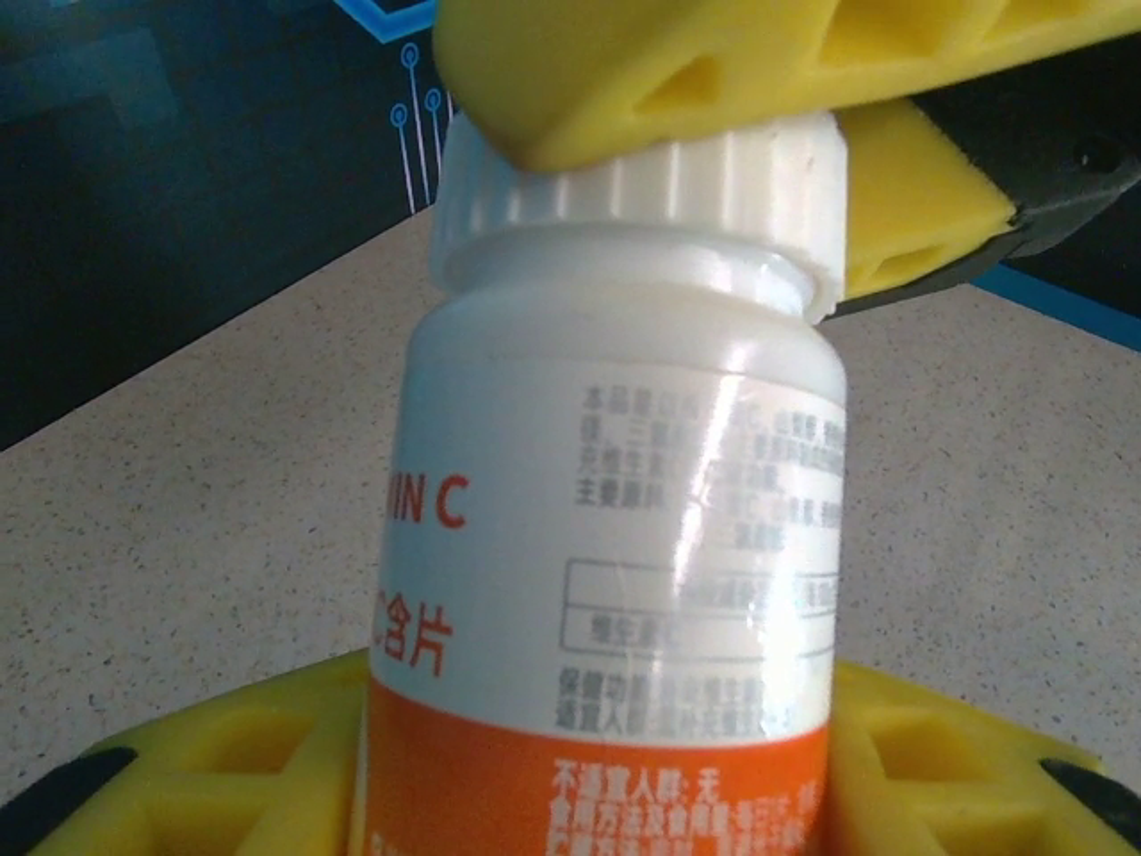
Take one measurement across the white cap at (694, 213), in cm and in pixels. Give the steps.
True size ≈ 3.8 cm
Opposite edges: (437, 203), (845, 219)
Size in the image = √((845 − 437)² + (219 − 203)²) = 408 px
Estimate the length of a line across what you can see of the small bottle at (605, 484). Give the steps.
True size ≈ 4.0 cm
Opposite edges: (392, 474), (841, 497)
Size in the image = √((841 − 392)² + (497 − 474)²) = 450 px
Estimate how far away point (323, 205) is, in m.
0.516
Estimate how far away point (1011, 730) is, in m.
0.069
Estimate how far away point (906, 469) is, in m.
0.436
